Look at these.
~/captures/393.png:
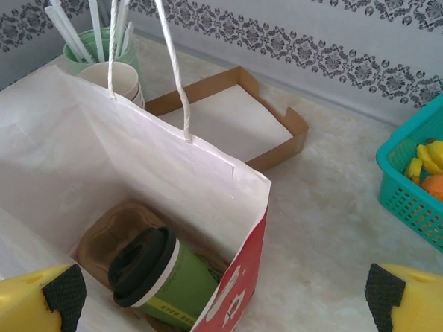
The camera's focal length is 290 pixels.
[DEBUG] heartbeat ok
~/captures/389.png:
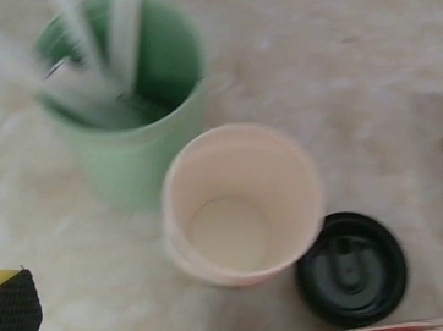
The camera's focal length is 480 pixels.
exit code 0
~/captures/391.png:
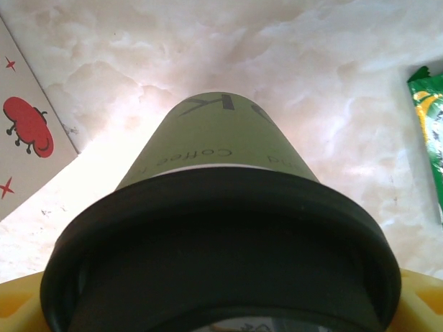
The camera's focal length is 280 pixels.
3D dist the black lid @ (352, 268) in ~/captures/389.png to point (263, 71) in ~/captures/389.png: 20.9 cm
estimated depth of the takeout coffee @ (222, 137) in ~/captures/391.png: 7.8 cm
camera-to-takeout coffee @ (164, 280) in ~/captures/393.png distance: 27.0 cm
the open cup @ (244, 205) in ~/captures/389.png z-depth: 38.0 cm
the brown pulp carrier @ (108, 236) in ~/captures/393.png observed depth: 37.6 cm
